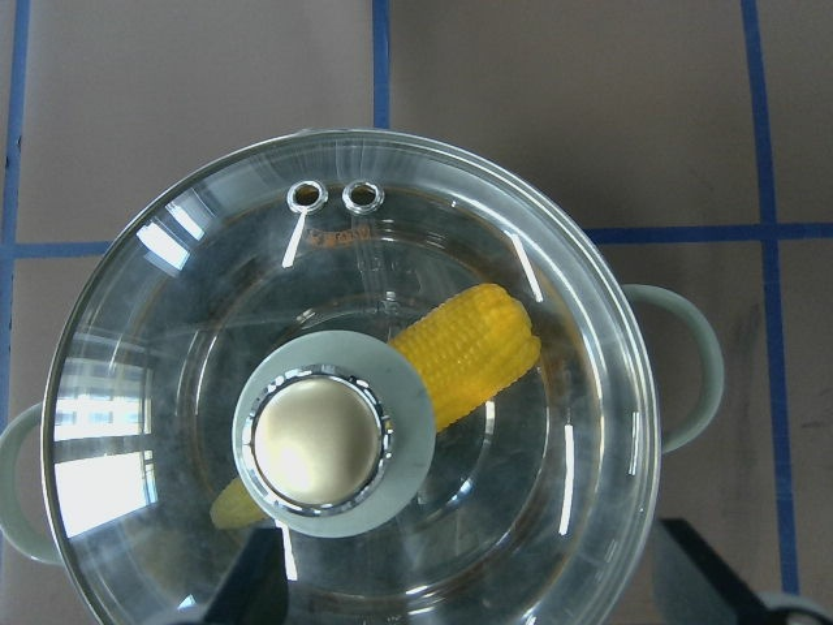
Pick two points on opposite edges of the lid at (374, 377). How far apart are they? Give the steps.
True span ≈ 23.8 cm
Endpoints: (51, 376), (650, 378)
Span in pixels = √((650 − 51)² + (378 − 376)²) = 599 px
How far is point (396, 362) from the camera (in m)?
0.207
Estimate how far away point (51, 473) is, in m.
0.236
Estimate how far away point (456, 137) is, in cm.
38.5
